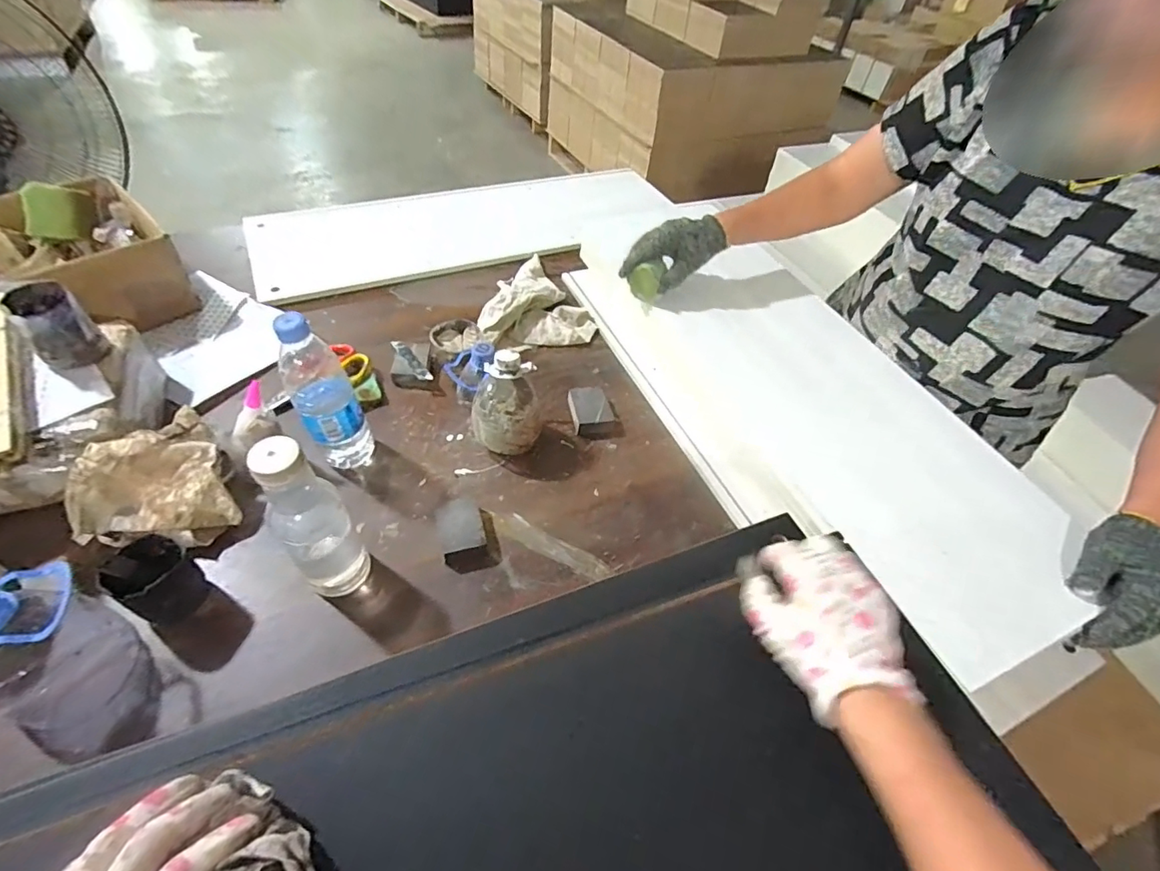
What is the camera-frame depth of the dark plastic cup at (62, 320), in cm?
58.3
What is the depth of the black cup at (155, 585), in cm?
52.0
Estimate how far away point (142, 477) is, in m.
0.545
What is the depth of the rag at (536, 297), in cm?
87.5
